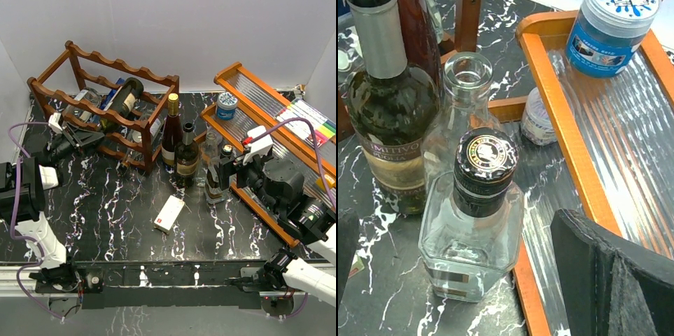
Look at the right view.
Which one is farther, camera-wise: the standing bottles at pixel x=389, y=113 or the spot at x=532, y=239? spot at x=532, y=239
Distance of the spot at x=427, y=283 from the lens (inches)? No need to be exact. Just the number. 15
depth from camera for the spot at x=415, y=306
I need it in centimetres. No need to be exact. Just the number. 38
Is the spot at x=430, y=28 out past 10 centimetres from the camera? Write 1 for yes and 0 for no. 1
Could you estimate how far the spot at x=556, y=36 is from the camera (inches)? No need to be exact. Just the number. 15
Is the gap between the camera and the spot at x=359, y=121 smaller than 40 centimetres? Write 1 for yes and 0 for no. 1
